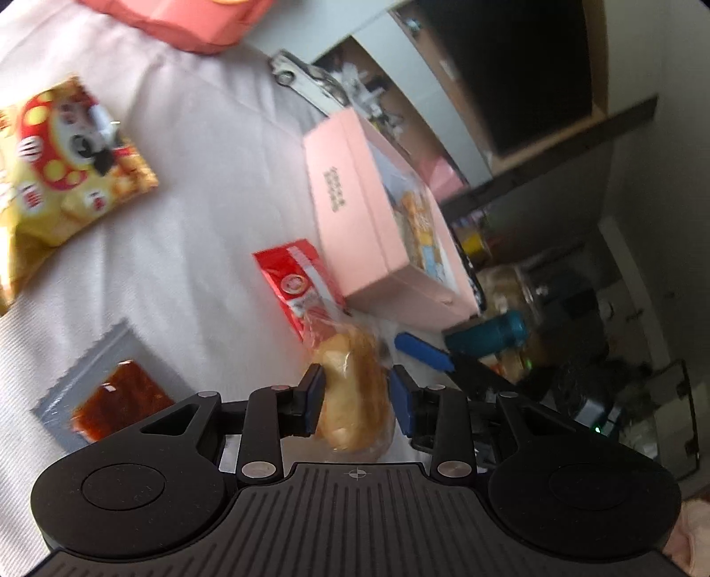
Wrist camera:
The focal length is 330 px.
Q1. What's the range from the camera to point <482, 219>?
A1. Point <482, 219> sits about 3.18 m away.

Q2. Point <199, 117> is how far from the camera?
A2. Close to 0.20 m.

Q3. Let me know how far beyond point <585, 397> point <545, 107> sits along the viewing direction.
A3. It's 1.65 m deeper.

Q4. Estimate the depth separation of point <492, 260> relative to point <486, 177>.
A4. 1.50 m.

Q5. What distance is point <100, 327> from the camera at?
A5. Roughly 0.11 m.

Q6. How distant is point <486, 177> from point <199, 117>?
A6. Around 2.63 m, point to point.

